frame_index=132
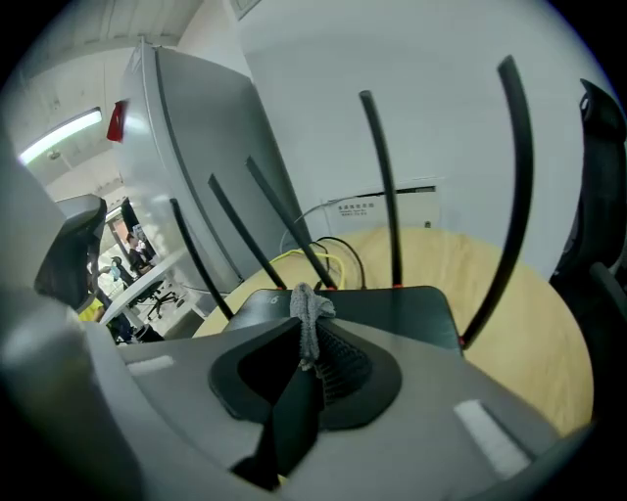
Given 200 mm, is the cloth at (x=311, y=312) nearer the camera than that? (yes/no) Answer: yes
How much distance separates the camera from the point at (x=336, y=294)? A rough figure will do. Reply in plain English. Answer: In this image, the depth of the point at (x=336, y=294) is roughly 151 mm.
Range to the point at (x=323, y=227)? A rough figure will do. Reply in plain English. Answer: The distance between the lens and the point at (x=323, y=227) is 458 mm.
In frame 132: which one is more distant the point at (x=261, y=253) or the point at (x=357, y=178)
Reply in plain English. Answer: Of the pair the point at (x=261, y=253) and the point at (x=357, y=178), the one farther out is the point at (x=357, y=178).
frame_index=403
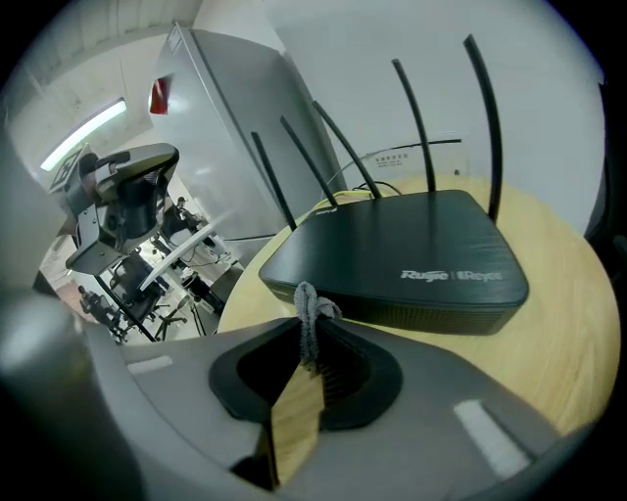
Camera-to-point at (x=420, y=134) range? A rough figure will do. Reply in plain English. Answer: Along the camera's viewing axis, the point at (x=420, y=134) is 129 mm out.
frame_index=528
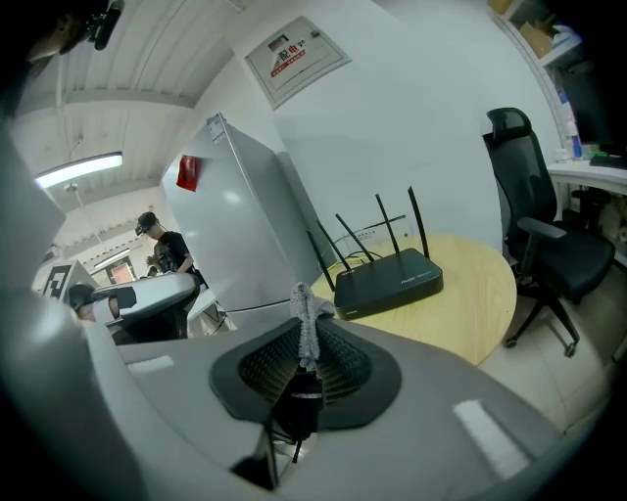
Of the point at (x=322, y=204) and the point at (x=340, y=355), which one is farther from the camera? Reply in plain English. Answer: Of the pair the point at (x=340, y=355) and the point at (x=322, y=204), the one farther out is the point at (x=322, y=204).
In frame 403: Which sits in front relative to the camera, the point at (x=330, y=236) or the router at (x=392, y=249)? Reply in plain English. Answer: Between the router at (x=392, y=249) and the point at (x=330, y=236), the nearer to the camera turns out to be the router at (x=392, y=249).
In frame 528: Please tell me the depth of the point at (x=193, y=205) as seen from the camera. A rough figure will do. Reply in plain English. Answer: Seen from the camera, the point at (x=193, y=205) lies at a depth of 500 mm.
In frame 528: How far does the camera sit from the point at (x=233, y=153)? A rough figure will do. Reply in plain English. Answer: The point at (x=233, y=153) appears at a camera distance of 418 mm.
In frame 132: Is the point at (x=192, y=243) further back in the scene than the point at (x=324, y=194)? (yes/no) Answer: no
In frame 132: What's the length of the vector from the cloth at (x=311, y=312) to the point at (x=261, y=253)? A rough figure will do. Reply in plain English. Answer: The actual distance between the cloth at (x=311, y=312) and the point at (x=261, y=253) is close to 116 mm.
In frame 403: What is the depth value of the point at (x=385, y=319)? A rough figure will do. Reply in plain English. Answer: The distance from the camera to the point at (x=385, y=319) is 91 mm.
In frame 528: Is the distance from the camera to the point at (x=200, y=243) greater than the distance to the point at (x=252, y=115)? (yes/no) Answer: no
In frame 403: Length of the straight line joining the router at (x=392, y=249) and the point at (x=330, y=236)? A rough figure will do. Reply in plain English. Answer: The router at (x=392, y=249) and the point at (x=330, y=236) sit about 70 mm from each other.
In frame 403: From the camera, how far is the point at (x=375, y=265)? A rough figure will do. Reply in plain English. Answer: The point at (x=375, y=265) has a depth from the camera of 103 mm.
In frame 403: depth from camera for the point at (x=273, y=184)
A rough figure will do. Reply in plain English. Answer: Along the camera's viewing axis, the point at (x=273, y=184) is 207 mm out.
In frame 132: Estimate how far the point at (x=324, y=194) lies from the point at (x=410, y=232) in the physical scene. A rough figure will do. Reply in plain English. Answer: The distance separating the point at (x=410, y=232) and the point at (x=324, y=194) is roughly 243 mm.
